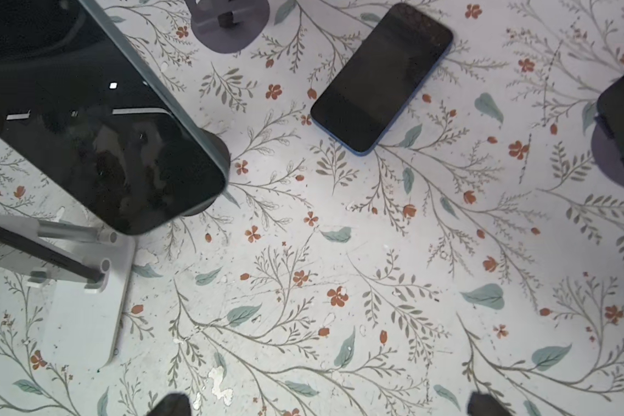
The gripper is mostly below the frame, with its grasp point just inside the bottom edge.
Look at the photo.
Prompt: Is the phone at (375, 85) left or right of the gripper, and by how much?
Response: right 4.7 cm

Prompt: fingertips to the grey stand at (229, 7), forward component along the approach axis only?
Response: ~33.2 cm

Prompt: Which direction, left or right, aligns the end effector with the grey stand at (229, 7)?
Response: left

Prompt: How far is the phone at (375, 85) beyond where the jaws currently end, along the gripper axis?
Response: ~29.6 cm

